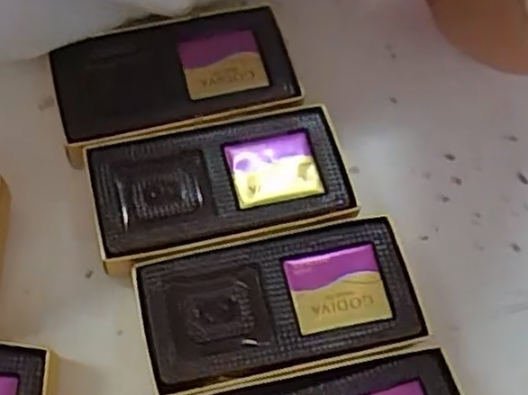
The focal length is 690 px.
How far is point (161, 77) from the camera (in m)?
0.33
